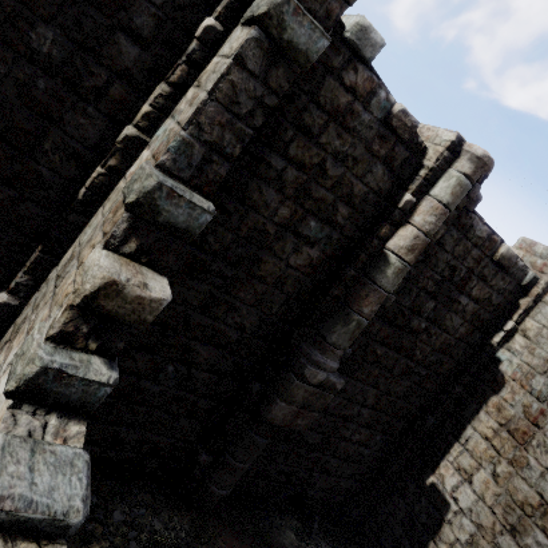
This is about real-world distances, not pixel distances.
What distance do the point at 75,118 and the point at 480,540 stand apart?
1057 cm

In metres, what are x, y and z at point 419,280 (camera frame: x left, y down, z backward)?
(-3.01, 0.07, -8.74)

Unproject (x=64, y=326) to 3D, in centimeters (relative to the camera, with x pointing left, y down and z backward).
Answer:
(203, 48, -435)

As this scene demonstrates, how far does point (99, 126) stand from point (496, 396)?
9.81m

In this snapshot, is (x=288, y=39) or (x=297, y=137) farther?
(x=297, y=137)

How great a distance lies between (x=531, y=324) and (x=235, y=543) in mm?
7886

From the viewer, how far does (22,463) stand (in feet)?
12.1

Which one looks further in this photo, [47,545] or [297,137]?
[297,137]

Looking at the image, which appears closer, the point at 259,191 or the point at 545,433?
the point at 259,191

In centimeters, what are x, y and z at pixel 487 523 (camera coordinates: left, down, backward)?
(-438, 500, -908)

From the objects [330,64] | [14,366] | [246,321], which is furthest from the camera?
[246,321]

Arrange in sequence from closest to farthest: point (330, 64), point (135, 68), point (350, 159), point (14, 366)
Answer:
point (14, 366)
point (135, 68)
point (330, 64)
point (350, 159)

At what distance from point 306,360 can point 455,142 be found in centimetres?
464

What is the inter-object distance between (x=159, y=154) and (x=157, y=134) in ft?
2.54

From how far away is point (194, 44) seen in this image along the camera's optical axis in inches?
199

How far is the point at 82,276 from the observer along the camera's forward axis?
4.36m

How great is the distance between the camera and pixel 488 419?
986 centimetres

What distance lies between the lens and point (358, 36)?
5.93 meters

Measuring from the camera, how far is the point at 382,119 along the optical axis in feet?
22.3

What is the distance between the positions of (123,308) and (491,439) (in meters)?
8.86

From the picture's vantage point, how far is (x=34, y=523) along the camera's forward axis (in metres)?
3.50

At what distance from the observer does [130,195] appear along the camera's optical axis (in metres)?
4.42

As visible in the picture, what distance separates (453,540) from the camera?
31.0 feet
